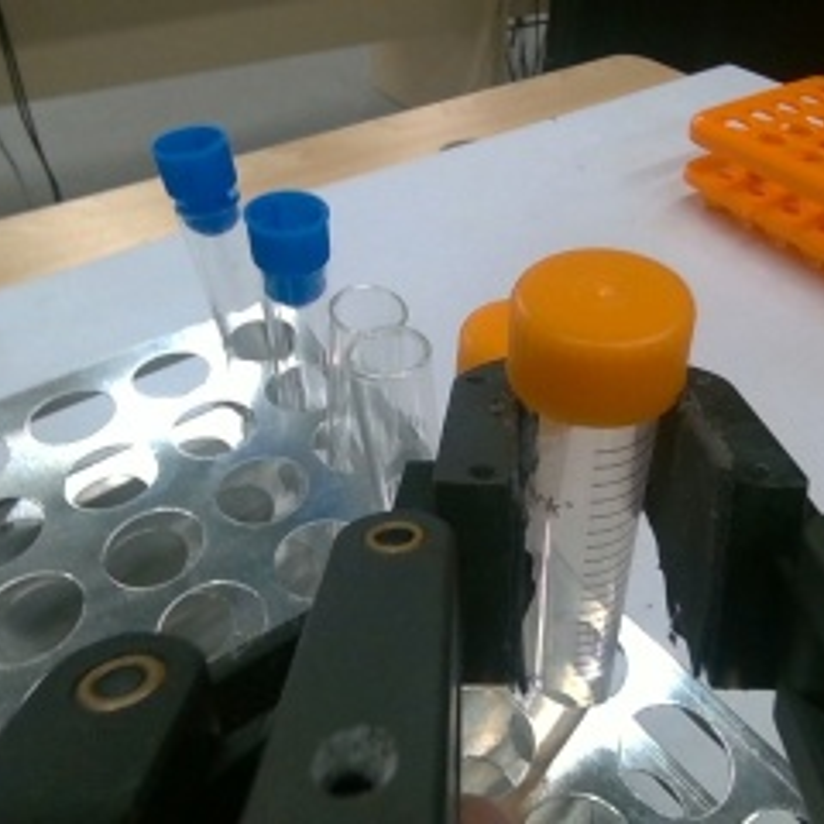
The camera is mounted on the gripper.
**will need to grip the blue cap seen at column 190, row 156, how wide is it
I need it in centimeters. Digits only.**
1.5

**Identify the one closer to the camera: the blue cap seen at column 190, row 156 or the orange-capped tube seen at column 602, row 317.**
orange-capped tube

**Along its longest axis, how long is the blue cap seen at column 190, row 156 in centimeters? Digits only.**
2.2

